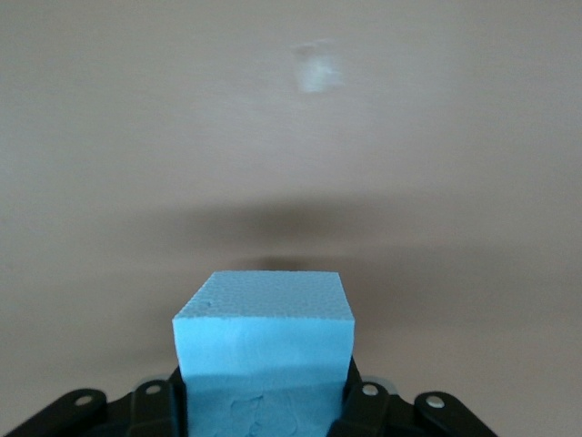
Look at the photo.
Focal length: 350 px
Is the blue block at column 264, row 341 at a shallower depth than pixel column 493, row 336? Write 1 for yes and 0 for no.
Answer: 1
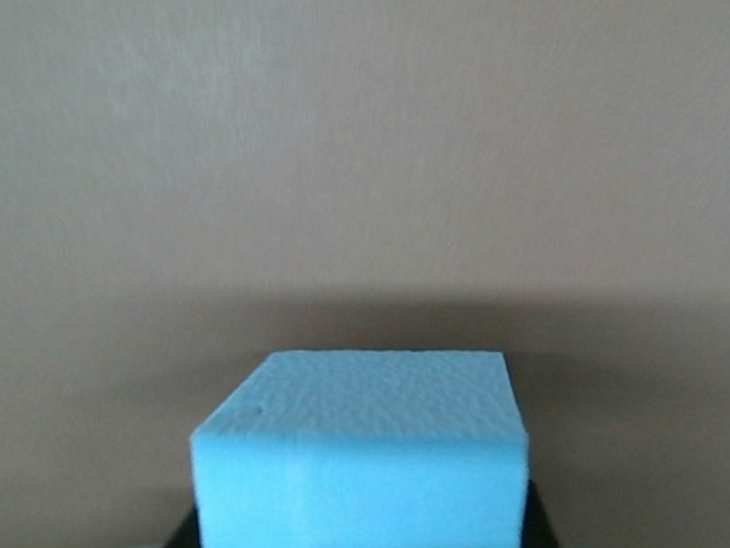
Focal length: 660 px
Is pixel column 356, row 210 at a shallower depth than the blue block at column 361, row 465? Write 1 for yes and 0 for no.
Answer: 0
